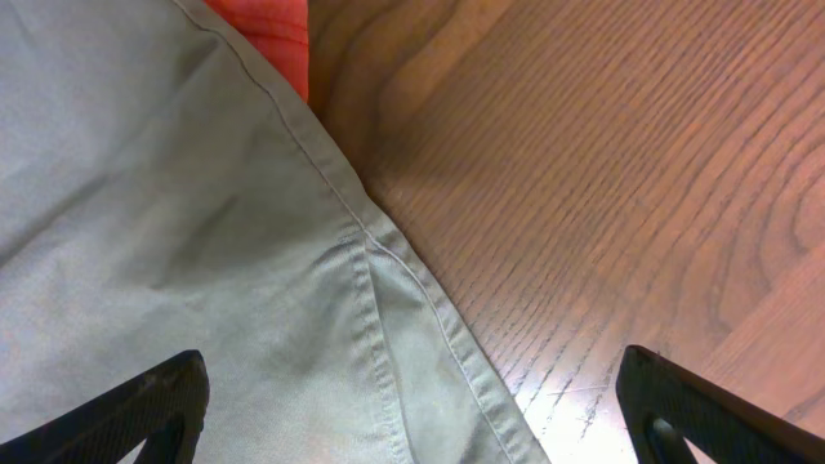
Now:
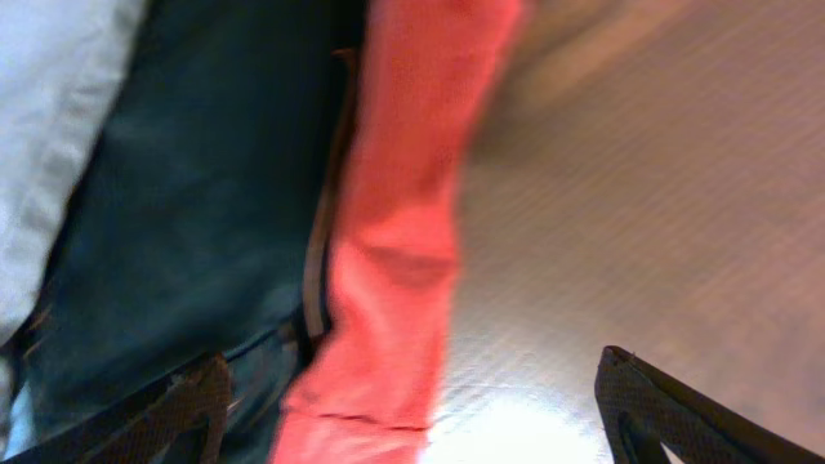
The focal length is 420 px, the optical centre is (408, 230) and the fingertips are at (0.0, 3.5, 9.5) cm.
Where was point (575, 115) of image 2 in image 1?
[442, 116]
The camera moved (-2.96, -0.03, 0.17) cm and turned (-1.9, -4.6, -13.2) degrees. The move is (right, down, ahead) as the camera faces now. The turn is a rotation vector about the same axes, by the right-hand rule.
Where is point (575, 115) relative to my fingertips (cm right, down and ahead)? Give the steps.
Same point in image 1: (442, 116)
Lens distortion: small
Corrected for the turn = (442, 116) rotated by (1.9, 4.6, 13.2) degrees = (504, 114)
Shift in x = 504 - 575 = -71 px
Pixels from centre = 504 - 408 = 96 px
Depth = (focal length × move right - pixels from centre × move ahead) / shift = (420 × (-2.96) - 96 × 0.17) / (-71) = (-1243.2 - 16.32) / (-71) = -1259.52 / (-71) = 17.7 cm
Right of the camera = (x - centre x) × depth / focal length = (575 - 408) × 17.7 / 420 = 7.0 cm
Down from the camera = (y - centre y) × depth / focal length = (115 - 230) × 17.7 / 420 = -4.8 cm
Offset = (right, down, depth) - fingertips = (7.0, -4.8, 17.7) - (0.0, 3.5, 9.5) = (7.0, -8.3, 8.2) cm
Is that point where the fingertips would close? no
